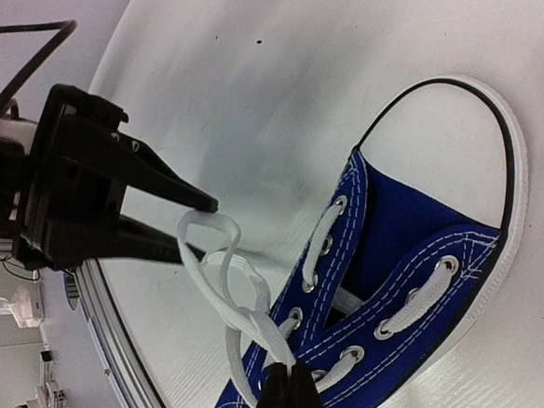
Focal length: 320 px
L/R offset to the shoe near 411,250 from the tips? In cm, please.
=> 4.1 centimeters right.
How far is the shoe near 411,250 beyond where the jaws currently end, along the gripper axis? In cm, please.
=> ~3.1 centimeters.
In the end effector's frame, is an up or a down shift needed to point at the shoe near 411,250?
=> Up.
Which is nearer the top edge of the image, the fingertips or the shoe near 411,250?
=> The shoe near 411,250.
